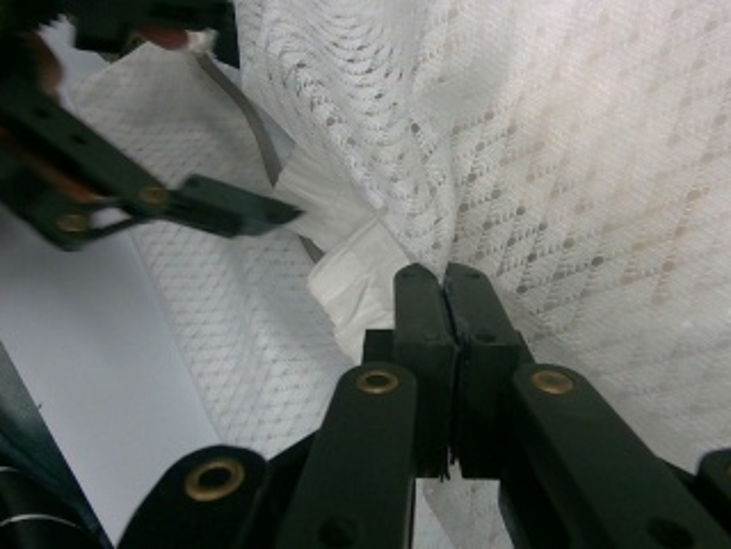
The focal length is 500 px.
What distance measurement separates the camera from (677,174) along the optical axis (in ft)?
0.439

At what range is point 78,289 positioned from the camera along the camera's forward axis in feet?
0.808

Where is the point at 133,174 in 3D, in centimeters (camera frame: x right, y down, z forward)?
(-7.2, -3.1, 15.9)

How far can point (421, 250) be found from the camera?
0.115 meters

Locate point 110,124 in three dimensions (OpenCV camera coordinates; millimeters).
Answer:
(-127, -75, 255)

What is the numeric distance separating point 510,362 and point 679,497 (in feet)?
0.101

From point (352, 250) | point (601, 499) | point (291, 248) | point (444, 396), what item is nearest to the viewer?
point (601, 499)

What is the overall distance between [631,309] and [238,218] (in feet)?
0.439

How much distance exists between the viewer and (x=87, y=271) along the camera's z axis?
248 mm

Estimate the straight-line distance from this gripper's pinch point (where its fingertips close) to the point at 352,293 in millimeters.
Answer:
58

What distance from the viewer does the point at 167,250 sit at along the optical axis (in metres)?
0.231

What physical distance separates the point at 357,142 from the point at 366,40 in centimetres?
2.8

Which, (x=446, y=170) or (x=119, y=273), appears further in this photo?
(x=119, y=273)

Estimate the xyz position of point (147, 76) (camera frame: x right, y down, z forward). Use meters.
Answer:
(-0.112, -0.102, 0.262)

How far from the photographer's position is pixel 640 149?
0.466 ft

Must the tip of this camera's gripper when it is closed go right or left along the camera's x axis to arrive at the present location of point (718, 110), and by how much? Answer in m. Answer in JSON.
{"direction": "right", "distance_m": 0.085}

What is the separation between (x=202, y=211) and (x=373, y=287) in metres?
0.064

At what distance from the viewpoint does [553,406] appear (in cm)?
6.4

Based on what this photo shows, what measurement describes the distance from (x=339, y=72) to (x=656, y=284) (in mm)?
110

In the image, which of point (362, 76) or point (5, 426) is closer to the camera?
point (362, 76)

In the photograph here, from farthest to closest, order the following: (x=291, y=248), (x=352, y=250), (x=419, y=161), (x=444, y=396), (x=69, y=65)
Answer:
(x=69, y=65)
(x=291, y=248)
(x=352, y=250)
(x=419, y=161)
(x=444, y=396)

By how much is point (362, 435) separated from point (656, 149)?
0.424 feet

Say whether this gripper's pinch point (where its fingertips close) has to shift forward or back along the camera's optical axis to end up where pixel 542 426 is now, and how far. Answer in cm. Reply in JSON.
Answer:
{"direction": "back", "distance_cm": 5.1}

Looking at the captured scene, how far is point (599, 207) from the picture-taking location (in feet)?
0.481

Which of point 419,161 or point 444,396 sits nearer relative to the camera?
point 444,396

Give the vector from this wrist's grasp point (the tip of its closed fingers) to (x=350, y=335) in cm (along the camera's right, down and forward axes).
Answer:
(-2.0, 1.4, 5.6)

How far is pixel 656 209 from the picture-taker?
13.9 centimetres
